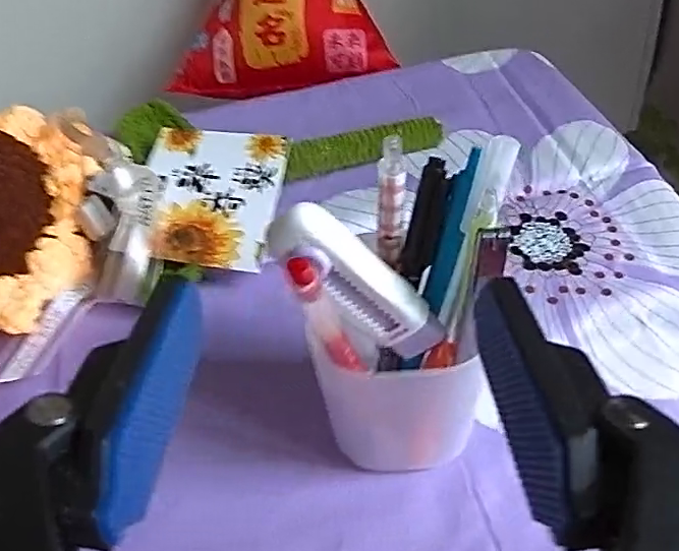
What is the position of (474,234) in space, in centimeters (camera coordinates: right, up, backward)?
(4.8, 1.4, -21.9)

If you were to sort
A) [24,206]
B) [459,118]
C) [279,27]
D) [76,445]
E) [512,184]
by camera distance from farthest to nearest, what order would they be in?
[279,27] → [459,118] → [512,184] → [24,206] → [76,445]

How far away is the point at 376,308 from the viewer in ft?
0.78

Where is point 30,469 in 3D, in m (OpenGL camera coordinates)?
(-0.038, -0.027, -0.070)

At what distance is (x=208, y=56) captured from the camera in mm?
535

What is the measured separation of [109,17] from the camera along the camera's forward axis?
0.59m

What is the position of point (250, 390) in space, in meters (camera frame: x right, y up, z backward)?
(-0.045, -0.060, -0.316)

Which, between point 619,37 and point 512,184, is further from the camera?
point 619,37

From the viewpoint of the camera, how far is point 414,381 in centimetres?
21.2

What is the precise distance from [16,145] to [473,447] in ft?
1.08

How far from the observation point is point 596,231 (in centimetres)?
36.7

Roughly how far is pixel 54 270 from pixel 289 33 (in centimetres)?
29.2

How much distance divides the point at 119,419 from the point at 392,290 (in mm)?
159

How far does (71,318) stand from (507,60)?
39.5cm

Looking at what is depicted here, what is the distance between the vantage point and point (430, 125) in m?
0.42

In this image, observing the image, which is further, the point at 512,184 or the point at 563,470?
the point at 512,184

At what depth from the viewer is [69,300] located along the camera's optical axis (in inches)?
13.13

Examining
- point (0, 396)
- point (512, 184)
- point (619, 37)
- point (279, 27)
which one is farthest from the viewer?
point (619, 37)

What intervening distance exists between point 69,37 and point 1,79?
98 mm

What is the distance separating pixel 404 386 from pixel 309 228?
6.4 centimetres

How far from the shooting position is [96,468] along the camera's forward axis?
7.6cm

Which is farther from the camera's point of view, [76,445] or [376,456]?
[376,456]

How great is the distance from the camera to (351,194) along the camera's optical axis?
0.40 meters
